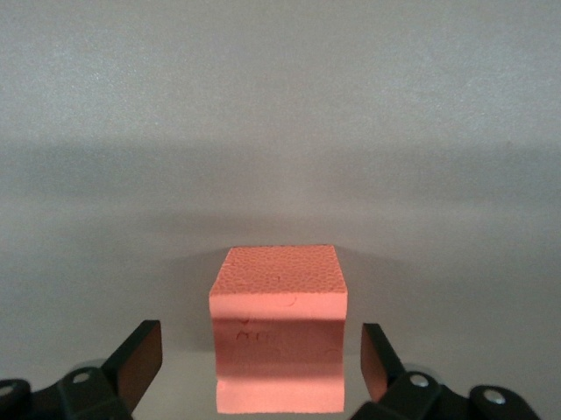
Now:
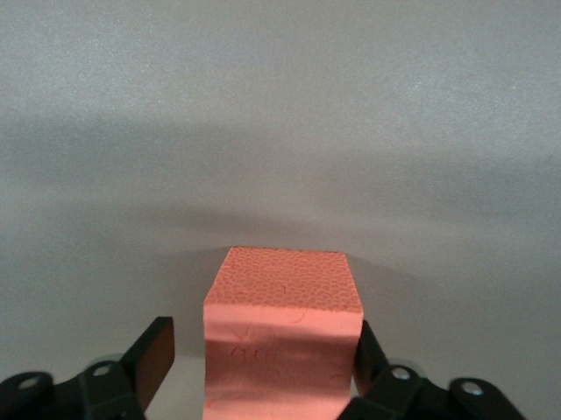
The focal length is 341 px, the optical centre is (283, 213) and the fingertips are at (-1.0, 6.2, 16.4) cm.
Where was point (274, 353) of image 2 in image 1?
[273, 334]
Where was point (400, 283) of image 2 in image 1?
[386, 268]
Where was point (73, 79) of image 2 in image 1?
[79, 109]
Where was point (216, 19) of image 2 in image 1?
[200, 48]
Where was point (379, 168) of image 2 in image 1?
[357, 166]
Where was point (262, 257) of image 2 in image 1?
[259, 254]
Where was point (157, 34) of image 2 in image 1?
[150, 64]
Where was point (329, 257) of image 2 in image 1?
[318, 249]
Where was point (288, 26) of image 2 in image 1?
[265, 49]
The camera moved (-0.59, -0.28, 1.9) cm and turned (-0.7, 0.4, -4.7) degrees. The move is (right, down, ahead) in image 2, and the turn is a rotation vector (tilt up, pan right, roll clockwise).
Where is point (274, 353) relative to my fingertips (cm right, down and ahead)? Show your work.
Same point in image 1: (273, 334)
Lens distortion: small
Without the rotation = (273, 334) rotated by (0.7, -0.4, 4.7) degrees = (261, 328)
Parallax in y = 328 − 353 = -25 px
Pixels from centre = 328 − 213 = 115 px
Depth = (focal length × move down − pixels from centre × move ahead) / parallax = (341 × (-0.28) − 115 × 1.9) / (-25) = (-95.48 − 218.5) / (-25) = -313.98 / (-25) = 12.6 cm
Right of the camera = (x − centre x) × depth / focal length = (274 − 283) × 12.6 / 341 = -0.3 cm
Down from the camera = (y − centre y) × depth / focal length = (353 − 213) × 12.6 / 341 = 5.2 cm
Offset = (right, down, depth) − fingertips = (-0.3, 5.2, 12.6) − (-1.0, 6.2, 16.4) = (0.7, -1.0, -3.8) cm
Would the fingertips close on that exact spot? maybe
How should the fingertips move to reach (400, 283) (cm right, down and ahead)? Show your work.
Same point in image 1: (386, 268)
Lens distortion: small
Without the rotation = (386, 268) rotated by (0.7, -0.4, 4.7) degrees = (379, 272)
Parallax in x = 379 − 400 = -21 px
Pixels from centre = 379 − 283 = 96 px
Depth = (focal length × move right − pixels from centre × move ahead) / parallax = (341 × (-0.59) − 96 × 1.9) / (-21) = (-201.19 − 182.4) / (-21) = -383.59 / (-21) = 18.3 cm
Right of the camera = (x − centre x) × depth / focal length = (400 − 283) × 18.3 / 341 = 6.3 cm
Down from the camera = (y − centre y) × depth / focal length = (283 − 213) × 18.3 / 341 = 3.8 cm
Offset = (right, down, depth) − fingertips = (6.3, 3.8, 18.3) − (-1.0, 6.2, 16.4) = (7.3, -2.4, 1.9) cm
Would the fingertips close on that exact spot? no
